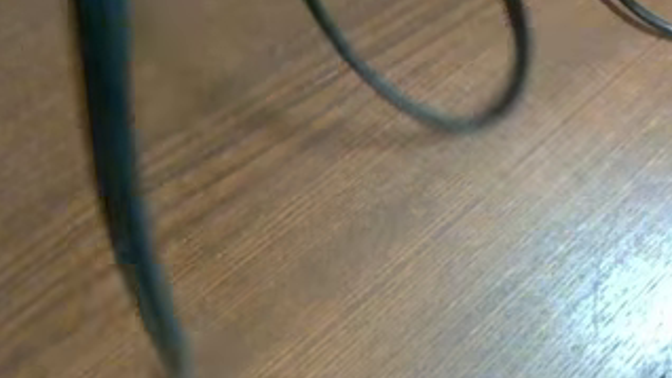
| point <49, 303> depth from viewpoint (inches) | 10 |
| point <398, 313> range from camera (inches) | 12 |
| sensor-to-point <394, 180> distance (inches) | 13 |
| point <573, 210> / point <504, 362> distance (inches) | 3 |
| point <516, 169>/point <170, 298> closer to camera | point <170, 298> |
| estimated depth of point <504, 362> (inches) | 12 |
| point <573, 210> depth (from camera) (inches) | 13 |
